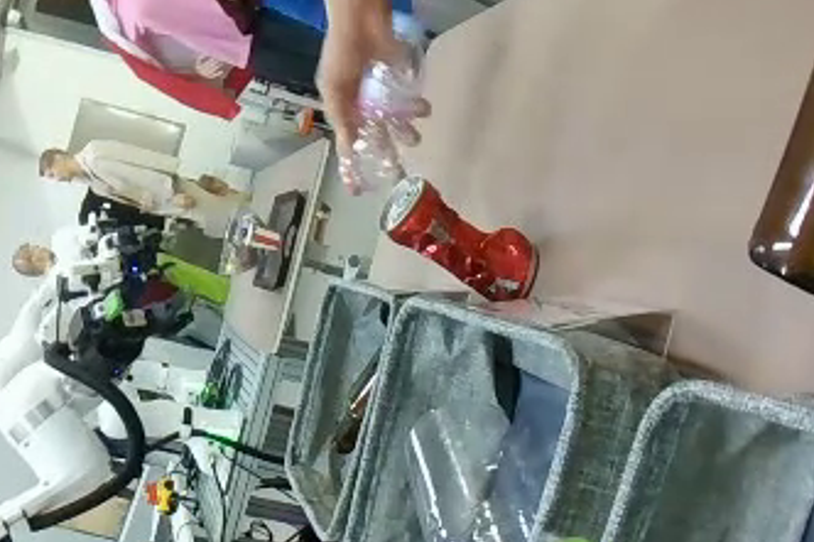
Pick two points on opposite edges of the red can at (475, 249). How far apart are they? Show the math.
Real size ≈ 12.8 cm
Opposite edges: (389, 202), (533, 281)
Apparent size = √((533 - 389)² + (281 - 202)²) = 164 px
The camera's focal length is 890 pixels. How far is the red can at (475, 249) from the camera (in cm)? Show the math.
Distance from the camera = focal length × real size / apparent size = 890 × 12.8 / 164 = 69.5 cm
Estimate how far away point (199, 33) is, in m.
2.75
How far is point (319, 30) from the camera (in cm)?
228.8
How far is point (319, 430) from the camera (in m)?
1.00
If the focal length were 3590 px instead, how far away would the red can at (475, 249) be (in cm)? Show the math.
Distance from the camera = focal length × real size / apparent size = 3590 × 12.8 / 164 = 280.2 cm
